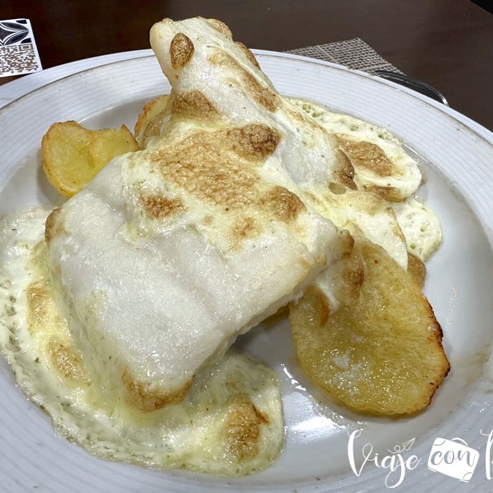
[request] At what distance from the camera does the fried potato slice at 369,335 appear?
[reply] 26.2 cm.
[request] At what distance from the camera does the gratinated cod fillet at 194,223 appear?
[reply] 24.6 cm.
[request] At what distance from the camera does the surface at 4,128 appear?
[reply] 32.0 cm.
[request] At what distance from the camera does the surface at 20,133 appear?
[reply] 32.2 cm.
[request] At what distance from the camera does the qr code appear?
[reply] 42.2 cm.
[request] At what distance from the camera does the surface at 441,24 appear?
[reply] 52.1 cm.
